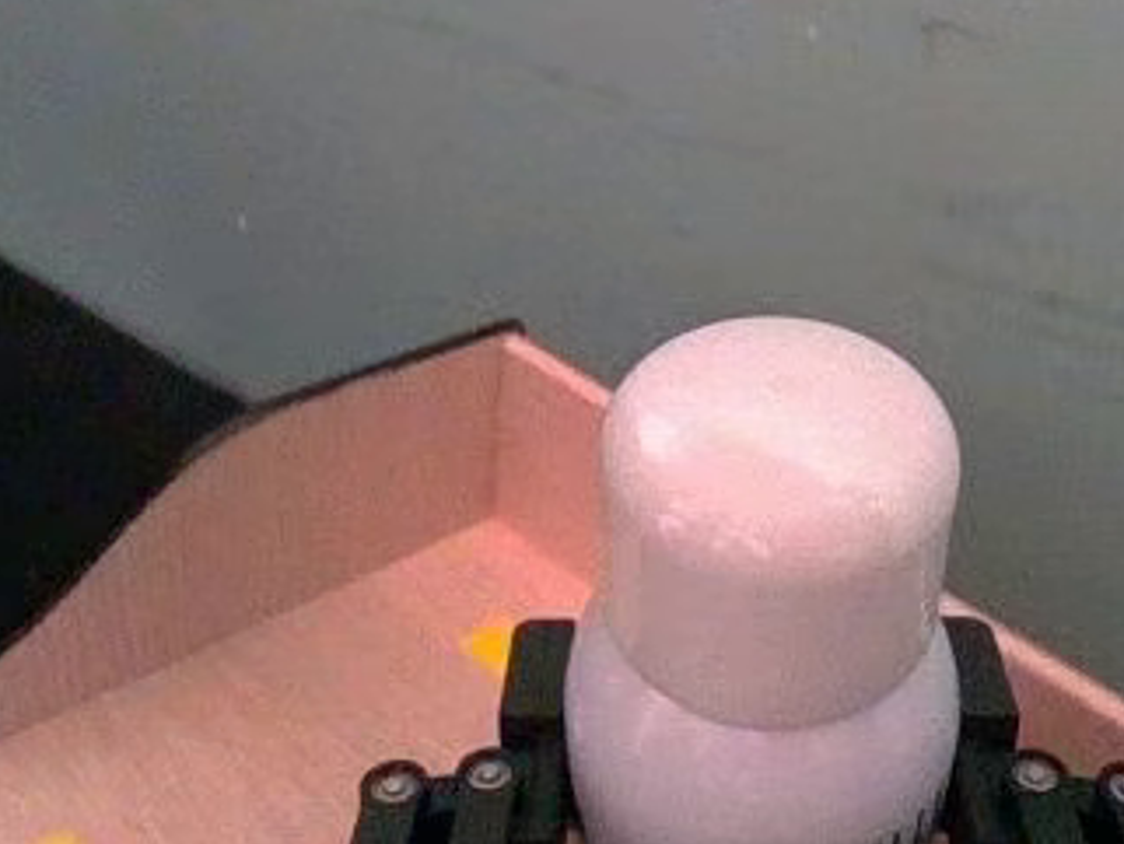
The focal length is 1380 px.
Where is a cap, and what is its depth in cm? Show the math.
Pixel: (779, 453)
Endpoints: (780, 320), (780, 726)
Size in pixels = 726 - 320 = 406 px
True size: about 3.8 cm
Distance = focal length * true size / size in pixels = 1380 * 3.8 / 406 = 12.9 cm
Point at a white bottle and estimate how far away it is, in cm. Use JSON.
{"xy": [761, 698], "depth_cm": 12.5}
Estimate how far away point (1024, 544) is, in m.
0.358
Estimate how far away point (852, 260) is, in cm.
36.5
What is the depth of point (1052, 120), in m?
0.319
